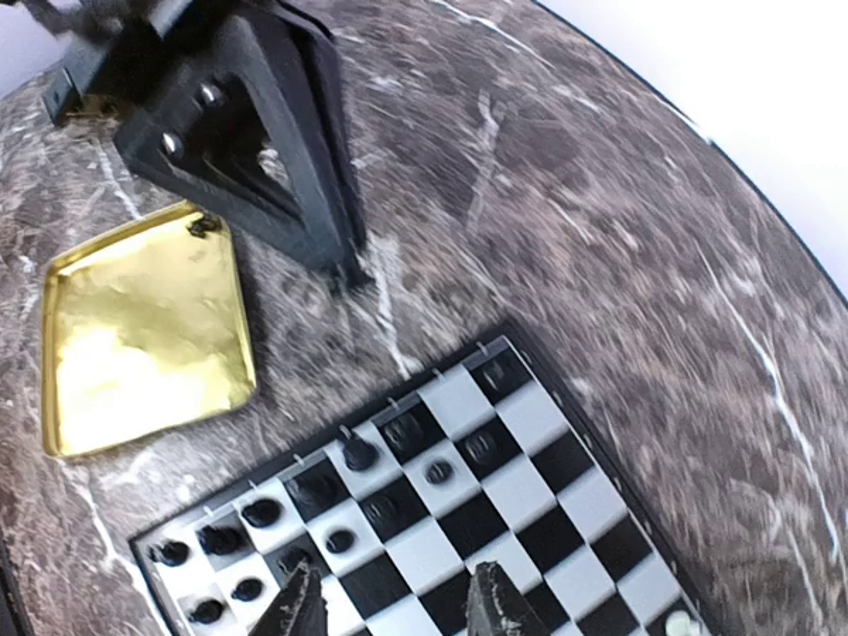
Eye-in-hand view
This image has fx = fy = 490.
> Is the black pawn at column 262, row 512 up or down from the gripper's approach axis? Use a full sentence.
In gripper coordinates, the vertical direction toward the black pawn at column 262, row 512 is down.
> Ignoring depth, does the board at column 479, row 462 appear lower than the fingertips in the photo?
No.
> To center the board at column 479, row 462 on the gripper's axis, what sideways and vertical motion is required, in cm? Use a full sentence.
The sideways and vertical offset from the gripper's axis to the board at column 479, row 462 is 4.6 cm right and 8.8 cm down.
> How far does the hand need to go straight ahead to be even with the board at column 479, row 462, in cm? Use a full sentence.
In the gripper's forward direction, the gap from the tips to the board at column 479, row 462 measures 14.6 cm.
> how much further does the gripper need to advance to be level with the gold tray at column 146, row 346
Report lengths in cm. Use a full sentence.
Depth-wise, along the approach, the gold tray at column 146, row 346 lies in front of the fingers by 22.0 cm.
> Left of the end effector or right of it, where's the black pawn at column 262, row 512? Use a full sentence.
To reach the black pawn at column 262, row 512, the hand has to go left.
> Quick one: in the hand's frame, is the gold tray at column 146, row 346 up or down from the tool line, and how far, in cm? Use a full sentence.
The up/down offset of the gold tray at column 146, row 346 from the tool axis, in the gripper frame, is 5.3 cm down.
